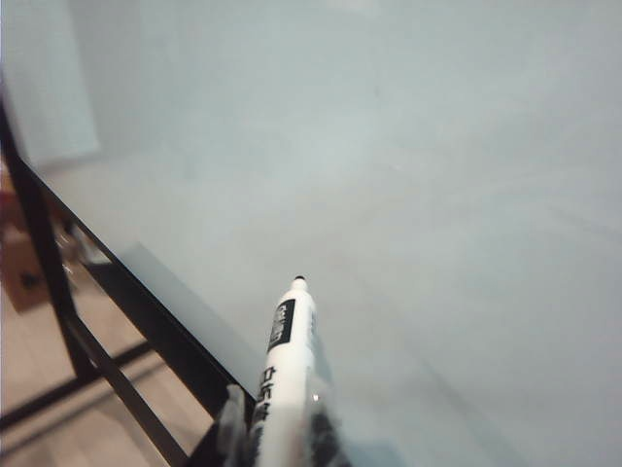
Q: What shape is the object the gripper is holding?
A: It is a long, thin cylinder that narrows to a tip at one end.
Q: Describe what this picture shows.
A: A dark gripper holds a white marker with black lettering over a pale, smooth surface, with a black frame and a blurry floor area at the left.
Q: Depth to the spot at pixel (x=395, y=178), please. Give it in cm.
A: 21.1
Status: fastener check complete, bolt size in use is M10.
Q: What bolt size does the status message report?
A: M10
